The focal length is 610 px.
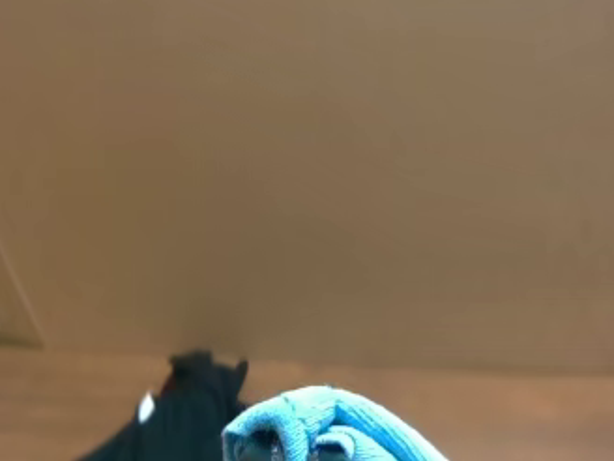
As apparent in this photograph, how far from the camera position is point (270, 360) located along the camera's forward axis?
2.842ft

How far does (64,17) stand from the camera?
0.584m

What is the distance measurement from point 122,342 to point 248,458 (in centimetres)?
83.6

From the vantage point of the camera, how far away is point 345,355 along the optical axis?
2.796ft

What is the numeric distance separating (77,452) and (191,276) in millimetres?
259

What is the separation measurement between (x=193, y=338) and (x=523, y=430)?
45.4cm

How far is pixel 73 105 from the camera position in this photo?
641mm

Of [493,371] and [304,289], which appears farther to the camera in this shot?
[493,371]

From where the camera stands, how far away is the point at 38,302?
2.722ft

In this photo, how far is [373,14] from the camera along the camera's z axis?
22.44 inches

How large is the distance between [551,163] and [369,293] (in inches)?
10.53

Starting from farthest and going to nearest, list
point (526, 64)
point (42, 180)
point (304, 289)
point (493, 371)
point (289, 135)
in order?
point (493, 371) → point (304, 289) → point (42, 180) → point (289, 135) → point (526, 64)

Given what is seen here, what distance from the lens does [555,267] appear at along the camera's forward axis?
29.09 inches

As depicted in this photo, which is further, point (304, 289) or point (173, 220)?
point (304, 289)

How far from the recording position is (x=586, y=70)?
59.2 cm

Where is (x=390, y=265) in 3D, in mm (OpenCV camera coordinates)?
(102, 43, 751)

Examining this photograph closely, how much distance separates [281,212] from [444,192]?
186mm

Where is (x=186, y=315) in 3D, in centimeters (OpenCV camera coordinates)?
(-16.5, 11.7, 82.5)

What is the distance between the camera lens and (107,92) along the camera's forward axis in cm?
63.0

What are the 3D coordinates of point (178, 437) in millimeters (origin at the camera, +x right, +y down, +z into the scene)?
(-154, 248, 719)

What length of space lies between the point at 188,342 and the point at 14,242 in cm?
26.5

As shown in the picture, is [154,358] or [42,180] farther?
[154,358]

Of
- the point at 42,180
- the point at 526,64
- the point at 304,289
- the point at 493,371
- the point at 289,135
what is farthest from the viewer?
the point at 493,371
